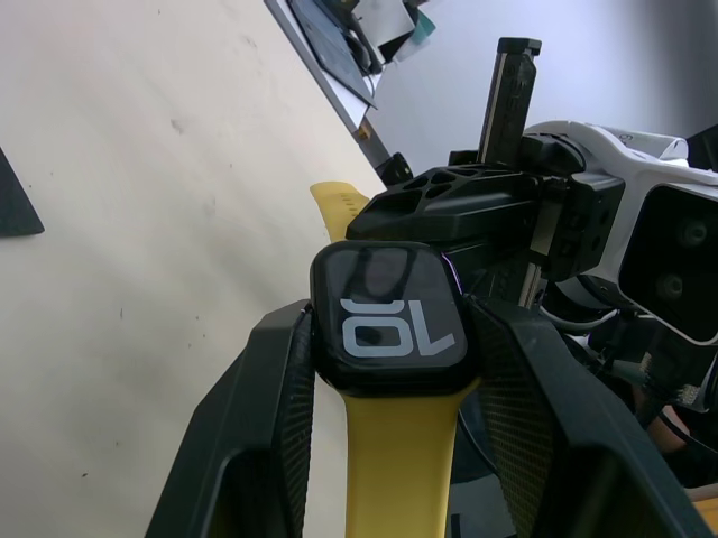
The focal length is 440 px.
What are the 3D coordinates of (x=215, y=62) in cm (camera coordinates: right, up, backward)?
(-10.6, 15.8, -33.4)

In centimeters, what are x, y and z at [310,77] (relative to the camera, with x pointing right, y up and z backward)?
(-5.7, 24.3, -55.6)

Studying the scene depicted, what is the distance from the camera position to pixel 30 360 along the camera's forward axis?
127 mm

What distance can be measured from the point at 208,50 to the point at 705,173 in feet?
1.06

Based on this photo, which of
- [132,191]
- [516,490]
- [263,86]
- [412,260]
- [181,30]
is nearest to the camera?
[516,490]

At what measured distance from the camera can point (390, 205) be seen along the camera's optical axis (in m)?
0.12

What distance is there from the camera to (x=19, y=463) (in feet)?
0.37

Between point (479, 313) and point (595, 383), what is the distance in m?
0.03

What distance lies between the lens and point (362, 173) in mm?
571

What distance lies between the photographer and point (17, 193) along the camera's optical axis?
0.15m

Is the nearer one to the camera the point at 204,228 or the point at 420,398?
the point at 420,398

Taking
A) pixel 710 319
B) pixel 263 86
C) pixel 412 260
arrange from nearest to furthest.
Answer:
pixel 412 260
pixel 710 319
pixel 263 86

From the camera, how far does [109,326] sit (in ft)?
0.51

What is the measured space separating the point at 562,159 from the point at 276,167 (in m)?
0.23

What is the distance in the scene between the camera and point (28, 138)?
162 millimetres

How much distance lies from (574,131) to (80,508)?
0.20m

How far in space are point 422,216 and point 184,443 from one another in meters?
0.08

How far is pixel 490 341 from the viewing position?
8.5 cm

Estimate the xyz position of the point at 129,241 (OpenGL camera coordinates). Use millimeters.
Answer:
(-92, 12, -181)

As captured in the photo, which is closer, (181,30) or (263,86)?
(181,30)

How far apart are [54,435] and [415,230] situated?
0.380ft

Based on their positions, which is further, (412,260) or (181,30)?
(181,30)

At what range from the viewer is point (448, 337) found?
8.9 centimetres
